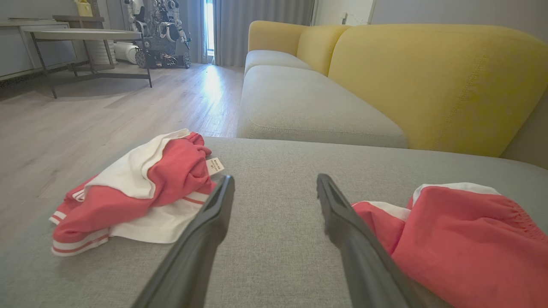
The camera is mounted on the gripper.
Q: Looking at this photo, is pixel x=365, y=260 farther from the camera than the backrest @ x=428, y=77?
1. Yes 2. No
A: 2
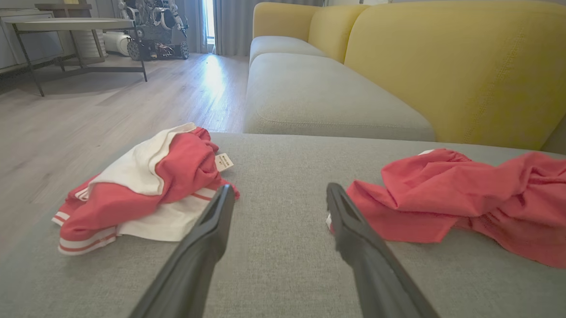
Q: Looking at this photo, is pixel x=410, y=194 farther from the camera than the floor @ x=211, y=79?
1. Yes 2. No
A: 2
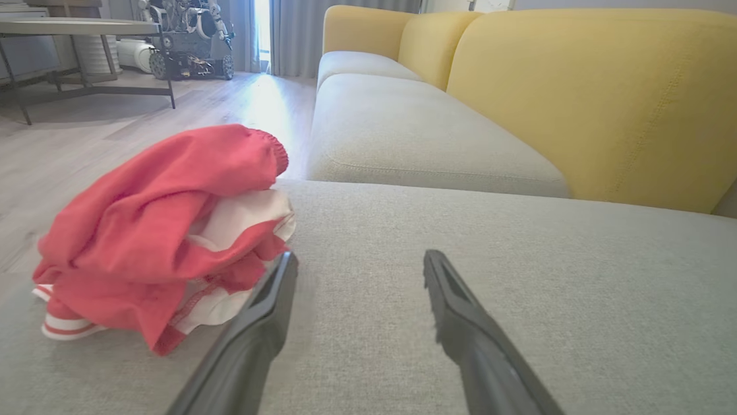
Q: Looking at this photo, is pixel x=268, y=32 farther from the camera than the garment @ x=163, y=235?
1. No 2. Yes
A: 2
